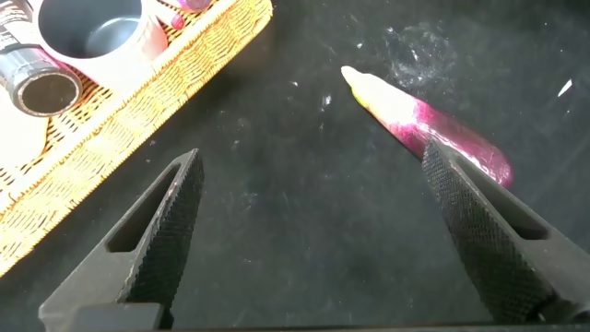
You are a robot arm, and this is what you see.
Estimate the distance between the camera and the spot at (38, 172).
a) 21 cm
b) 45 cm
=> a)
Could you tell me how far apart the spot at (66, 84) and the spot at (38, 172) really are?
a) 5 cm
b) 11 cm
c) 18 cm
d) 7 cm
=> d)
Tell me how far it is between the spot at (500, 18) and the spot at (582, 137).
a) 7 cm
b) 14 cm
=> b)
how far apart the spot at (392, 118) and the spot at (211, 63)
a) 11 cm
b) 7 cm
c) 17 cm
d) 5 cm
=> c)
Could you check if the spot at (500, 18) is closer to the camera than 20 cm?
a) Yes
b) No
=> b)
Could you estimate how far the spot at (66, 74) is from the camera?
a) 72 cm
b) 128 cm
c) 23 cm
d) 41 cm
=> c)
